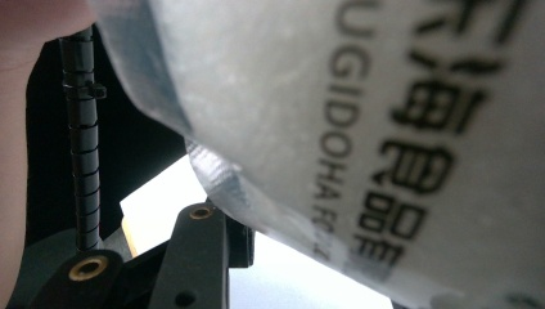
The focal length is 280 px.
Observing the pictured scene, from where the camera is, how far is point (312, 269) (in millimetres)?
228

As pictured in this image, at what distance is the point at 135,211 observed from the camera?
35.9cm

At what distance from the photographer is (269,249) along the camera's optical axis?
255mm

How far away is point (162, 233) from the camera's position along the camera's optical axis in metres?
0.316

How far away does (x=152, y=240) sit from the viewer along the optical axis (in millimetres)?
315

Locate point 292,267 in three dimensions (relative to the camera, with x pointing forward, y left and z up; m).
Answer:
(0.236, -0.017, -0.095)

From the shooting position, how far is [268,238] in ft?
0.865

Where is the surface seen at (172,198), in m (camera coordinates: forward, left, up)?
(0.350, 0.124, -0.056)

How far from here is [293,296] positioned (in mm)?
218

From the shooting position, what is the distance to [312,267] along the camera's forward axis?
0.230 metres

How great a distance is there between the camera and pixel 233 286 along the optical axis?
0.242 metres
